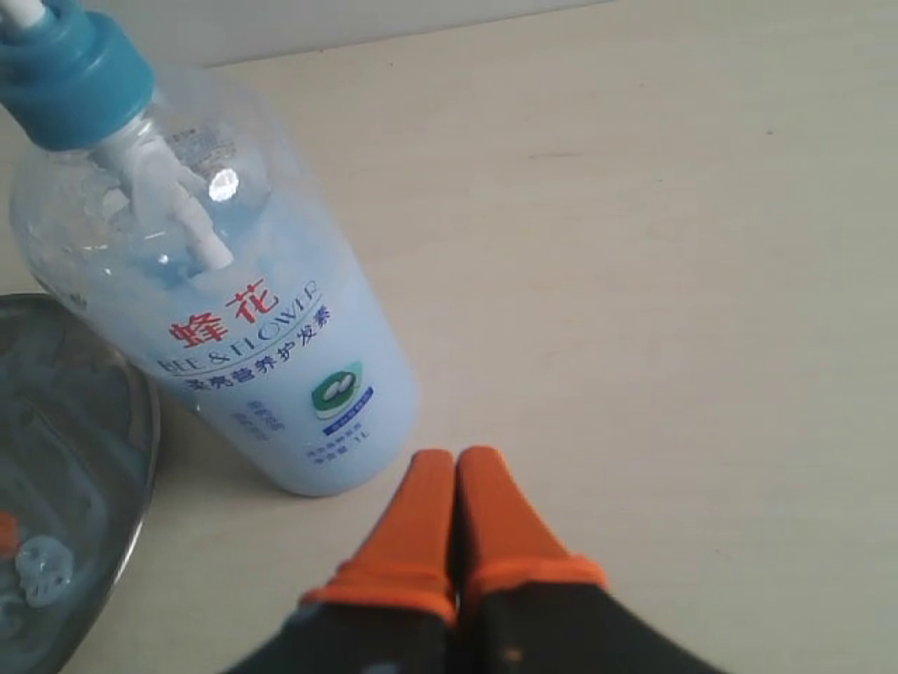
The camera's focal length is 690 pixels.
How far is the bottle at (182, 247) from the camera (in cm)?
21.0
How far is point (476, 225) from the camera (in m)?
0.395
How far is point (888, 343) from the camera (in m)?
0.307
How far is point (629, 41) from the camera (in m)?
0.456
